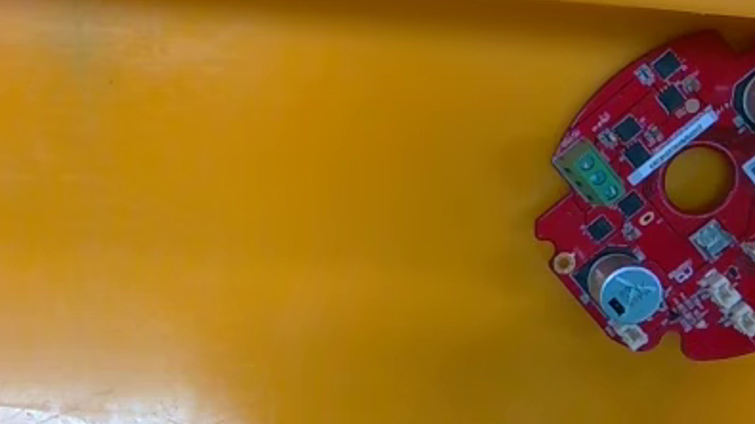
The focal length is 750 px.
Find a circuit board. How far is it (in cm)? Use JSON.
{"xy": [618, 237], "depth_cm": 20.9}
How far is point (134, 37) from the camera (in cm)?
19.6
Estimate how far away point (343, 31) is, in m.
0.196
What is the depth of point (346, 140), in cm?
20.7
